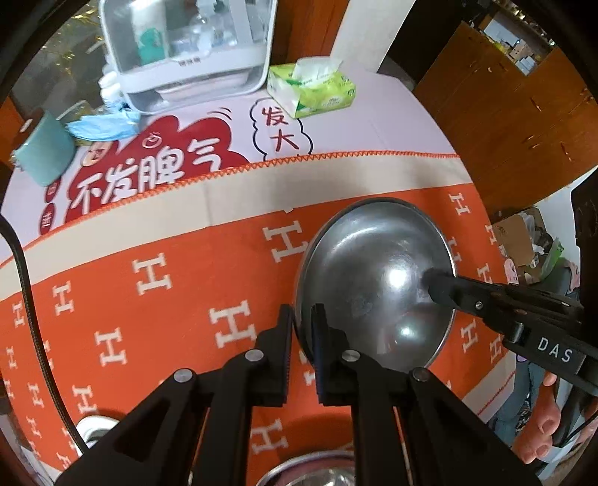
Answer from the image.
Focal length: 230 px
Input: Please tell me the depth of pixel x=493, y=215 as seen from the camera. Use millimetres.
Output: 1219 millimetres.
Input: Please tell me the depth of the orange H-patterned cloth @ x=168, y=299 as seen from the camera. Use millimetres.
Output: 233 millimetres.
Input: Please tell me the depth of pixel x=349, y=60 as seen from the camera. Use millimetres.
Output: 414 millimetres.
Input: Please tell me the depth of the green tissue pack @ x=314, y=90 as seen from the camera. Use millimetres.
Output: 298 millimetres.
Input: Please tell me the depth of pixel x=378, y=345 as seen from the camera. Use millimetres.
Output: 132 millimetres.
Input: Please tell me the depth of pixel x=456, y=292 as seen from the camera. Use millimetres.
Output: 116 millimetres.
